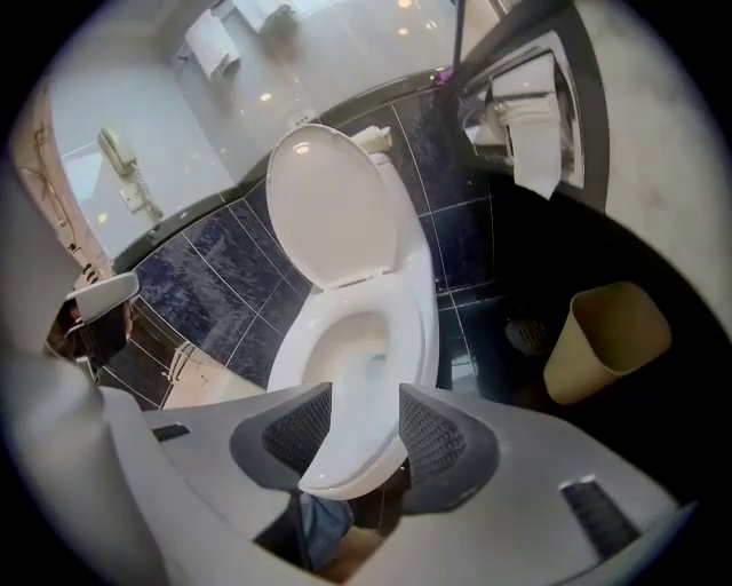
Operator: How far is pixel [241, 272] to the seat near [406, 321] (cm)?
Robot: My estimate is 63.3cm.
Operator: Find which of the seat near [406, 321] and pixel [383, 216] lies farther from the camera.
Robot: Pixel [383, 216] is further.
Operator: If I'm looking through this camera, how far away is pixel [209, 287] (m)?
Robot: About 0.460m.
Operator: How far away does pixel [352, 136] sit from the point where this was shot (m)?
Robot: 0.435m, roughly.
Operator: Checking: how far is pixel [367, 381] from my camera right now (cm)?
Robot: 48.0cm, roughly.
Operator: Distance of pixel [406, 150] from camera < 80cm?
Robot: Yes
